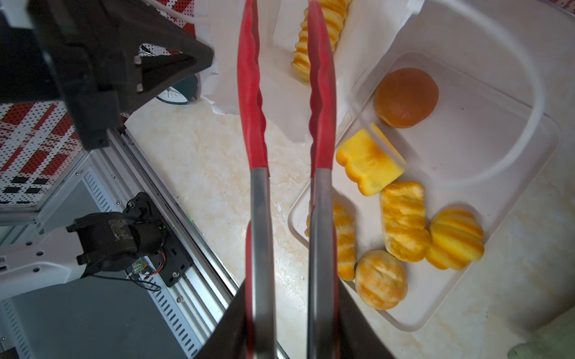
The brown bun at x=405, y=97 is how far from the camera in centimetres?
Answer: approx. 31.9cm
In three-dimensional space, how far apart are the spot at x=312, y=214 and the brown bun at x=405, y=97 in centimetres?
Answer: approx. 32.7cm
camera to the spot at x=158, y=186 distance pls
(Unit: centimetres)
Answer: approx. 45.3cm
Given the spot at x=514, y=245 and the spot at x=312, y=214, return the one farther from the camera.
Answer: the spot at x=514, y=245
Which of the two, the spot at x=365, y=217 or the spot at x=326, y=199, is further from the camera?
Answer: the spot at x=365, y=217
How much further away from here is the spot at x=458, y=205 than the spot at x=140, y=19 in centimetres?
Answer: approx. 21.1cm
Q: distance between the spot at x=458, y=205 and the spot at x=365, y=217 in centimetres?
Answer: approx. 14.5cm
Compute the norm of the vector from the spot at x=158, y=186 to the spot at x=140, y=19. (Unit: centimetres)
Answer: approx. 40.9cm
